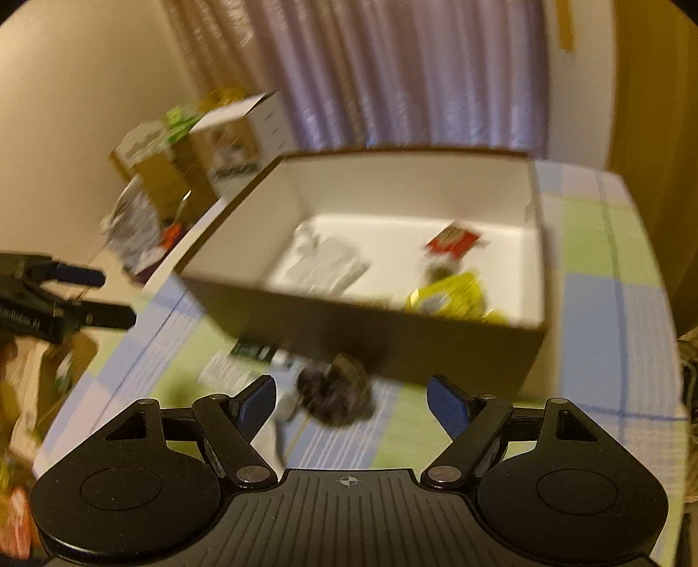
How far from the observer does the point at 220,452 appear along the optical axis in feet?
0.207

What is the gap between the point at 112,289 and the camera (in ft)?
3.616

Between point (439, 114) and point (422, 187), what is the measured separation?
1.154 metres

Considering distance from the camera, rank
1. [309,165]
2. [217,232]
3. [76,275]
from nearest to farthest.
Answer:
[76,275]
[217,232]
[309,165]

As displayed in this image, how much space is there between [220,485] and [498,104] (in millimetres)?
1491

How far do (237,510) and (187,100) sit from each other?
87.51 inches

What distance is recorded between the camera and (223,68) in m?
1.379

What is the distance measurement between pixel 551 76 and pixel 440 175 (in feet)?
3.398

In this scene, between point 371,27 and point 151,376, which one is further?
point 371,27

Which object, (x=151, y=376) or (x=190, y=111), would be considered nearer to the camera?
(x=151, y=376)

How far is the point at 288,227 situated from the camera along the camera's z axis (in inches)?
18.92

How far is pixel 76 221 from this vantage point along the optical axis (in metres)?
1.206

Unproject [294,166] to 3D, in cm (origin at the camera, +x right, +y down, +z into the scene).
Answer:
(-7.7, -19.5, 44.1)

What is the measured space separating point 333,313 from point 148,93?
197.3 cm

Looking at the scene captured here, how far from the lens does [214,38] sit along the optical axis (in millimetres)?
1222

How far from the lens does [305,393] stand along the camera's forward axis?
0.280m

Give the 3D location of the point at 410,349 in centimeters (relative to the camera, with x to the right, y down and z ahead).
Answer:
(4.6, 3.5, 23.6)

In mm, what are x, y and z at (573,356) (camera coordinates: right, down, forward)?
(221, 54, 261)

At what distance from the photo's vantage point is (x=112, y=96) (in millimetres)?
1129

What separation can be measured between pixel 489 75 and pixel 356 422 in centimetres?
136.8

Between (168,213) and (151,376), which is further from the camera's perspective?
(168,213)

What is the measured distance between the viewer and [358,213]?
470mm

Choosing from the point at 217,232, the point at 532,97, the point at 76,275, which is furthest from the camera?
the point at 532,97
